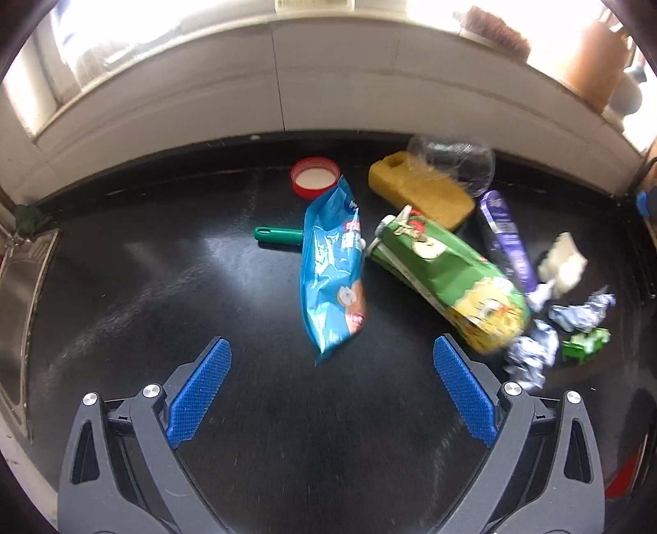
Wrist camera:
In this picture, how far from the camera is pixel (427, 247) (centimeters)? Return JSON.
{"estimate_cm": 15.4}
In this picture, how far from the camera is pixel (480, 217) (centimeters)? Return JSON.
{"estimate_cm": 22.3}
In this picture, how far from the camera is pixel (420, 86) (centimeters)? Return JSON.
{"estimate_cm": 19.4}
In this picture, how far from the camera is pixel (508, 300) (centimeters)? Return JSON.
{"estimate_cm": 14.1}
In this picture, how far from the camera is pixel (488, 171) (centimeters)? Return JSON.
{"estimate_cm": 19.6}
In this picture, how far from the camera is pixel (367, 336) (centimeters)? Return JSON.
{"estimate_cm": 18.9}
